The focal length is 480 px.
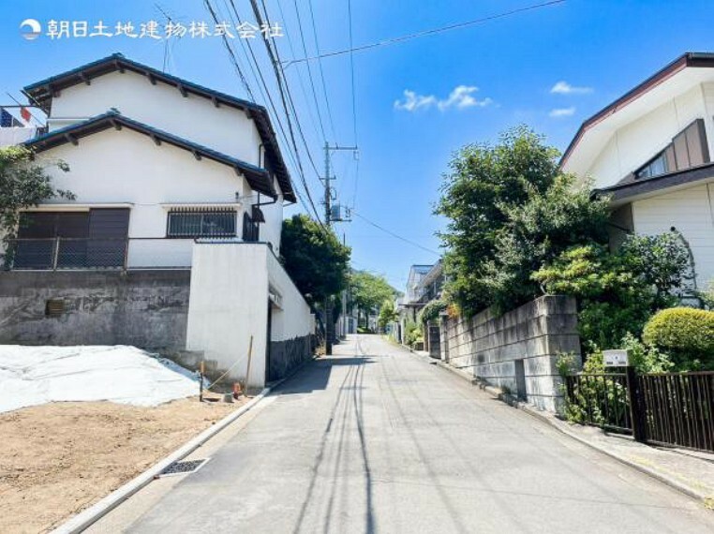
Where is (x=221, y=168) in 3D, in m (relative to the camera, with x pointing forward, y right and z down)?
(16.30, -4.60, -3.36)

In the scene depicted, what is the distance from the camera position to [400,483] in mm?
5582

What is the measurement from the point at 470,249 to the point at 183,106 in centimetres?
1297

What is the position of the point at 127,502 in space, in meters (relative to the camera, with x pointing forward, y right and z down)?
(5.08, -2.43, 2.50)

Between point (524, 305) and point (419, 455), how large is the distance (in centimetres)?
508

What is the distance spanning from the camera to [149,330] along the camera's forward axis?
1314cm

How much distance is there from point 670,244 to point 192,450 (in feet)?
33.3

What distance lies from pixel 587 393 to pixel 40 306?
14.1 meters

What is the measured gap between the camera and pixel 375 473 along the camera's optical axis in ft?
19.6

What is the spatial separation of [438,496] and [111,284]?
11649 millimetres

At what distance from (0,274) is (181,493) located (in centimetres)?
1230

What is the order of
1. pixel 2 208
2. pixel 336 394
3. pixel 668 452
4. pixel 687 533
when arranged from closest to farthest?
pixel 687 533, pixel 668 452, pixel 336 394, pixel 2 208

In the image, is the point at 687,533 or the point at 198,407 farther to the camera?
the point at 198,407

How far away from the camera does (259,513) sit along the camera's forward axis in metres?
4.70

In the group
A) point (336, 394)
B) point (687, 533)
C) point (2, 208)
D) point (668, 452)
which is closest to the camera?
point (687, 533)

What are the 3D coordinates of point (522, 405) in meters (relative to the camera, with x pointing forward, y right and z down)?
(10.59, 3.65, 3.05)

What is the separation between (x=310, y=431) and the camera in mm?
8305

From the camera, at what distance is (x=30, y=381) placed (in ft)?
31.3

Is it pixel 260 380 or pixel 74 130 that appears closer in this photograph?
pixel 260 380

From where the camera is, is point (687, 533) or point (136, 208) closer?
point (687, 533)

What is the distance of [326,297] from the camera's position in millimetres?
26406

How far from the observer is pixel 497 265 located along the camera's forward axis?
12164 millimetres

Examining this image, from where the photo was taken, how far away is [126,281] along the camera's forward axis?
13.5 meters
